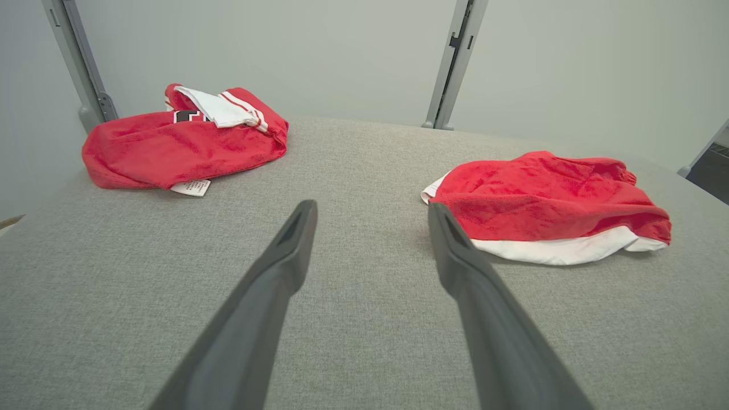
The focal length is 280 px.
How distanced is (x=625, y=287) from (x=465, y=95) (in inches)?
28.47

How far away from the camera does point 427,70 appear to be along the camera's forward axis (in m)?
0.814

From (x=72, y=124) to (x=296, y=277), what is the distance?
900 mm

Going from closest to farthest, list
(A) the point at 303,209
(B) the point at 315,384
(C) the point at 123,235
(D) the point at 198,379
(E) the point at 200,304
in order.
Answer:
(D) the point at 198,379 < (A) the point at 303,209 < (B) the point at 315,384 < (E) the point at 200,304 < (C) the point at 123,235

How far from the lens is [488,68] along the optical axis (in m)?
0.815

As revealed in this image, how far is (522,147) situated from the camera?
51.1 cm

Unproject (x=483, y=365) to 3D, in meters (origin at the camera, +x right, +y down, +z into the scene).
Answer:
(0.026, 0.038, 0.060)

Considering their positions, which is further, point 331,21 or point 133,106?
point 133,106

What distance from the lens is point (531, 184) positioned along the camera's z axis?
1.028ft

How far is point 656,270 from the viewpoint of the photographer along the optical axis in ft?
0.975

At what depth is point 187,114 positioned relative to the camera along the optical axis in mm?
350

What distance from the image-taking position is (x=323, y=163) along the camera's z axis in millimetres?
368

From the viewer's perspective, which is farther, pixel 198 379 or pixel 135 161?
pixel 135 161

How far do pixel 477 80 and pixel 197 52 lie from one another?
0.807 metres

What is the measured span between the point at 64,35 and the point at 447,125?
1.046 meters

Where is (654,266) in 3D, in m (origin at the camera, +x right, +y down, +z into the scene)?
(0.332, 0.080, 0.302)

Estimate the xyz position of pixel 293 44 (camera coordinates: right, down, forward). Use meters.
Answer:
(-0.195, -0.415, 0.747)

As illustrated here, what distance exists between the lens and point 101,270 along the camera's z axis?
21.7 centimetres

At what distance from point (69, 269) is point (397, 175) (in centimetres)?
33.5

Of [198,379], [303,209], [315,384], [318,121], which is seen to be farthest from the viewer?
[318,121]

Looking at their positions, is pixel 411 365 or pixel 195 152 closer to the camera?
pixel 411 365

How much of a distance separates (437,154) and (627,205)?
233mm

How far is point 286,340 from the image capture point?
0.655 ft
